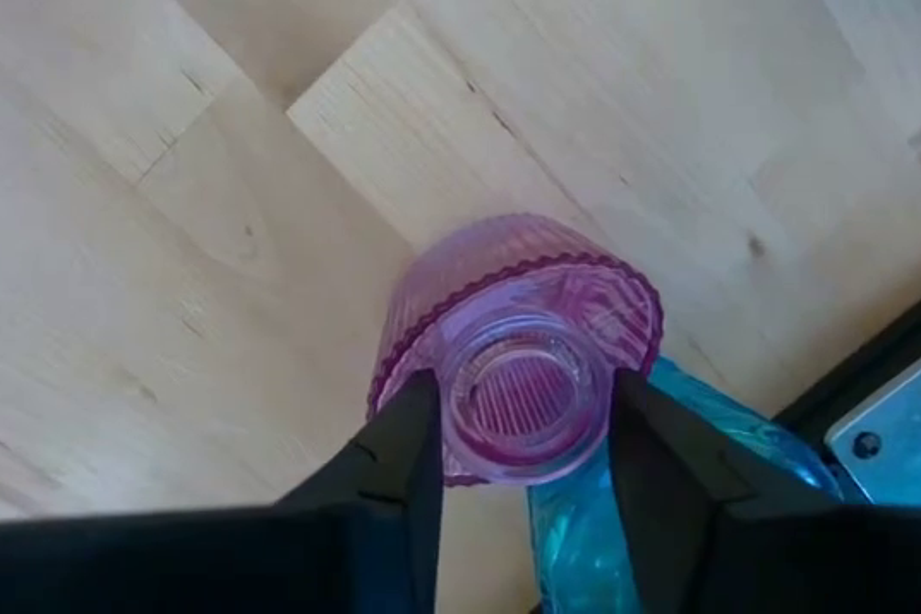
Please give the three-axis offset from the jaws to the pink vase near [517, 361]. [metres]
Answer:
0.003 left, 0.006 up, 0.003 forward
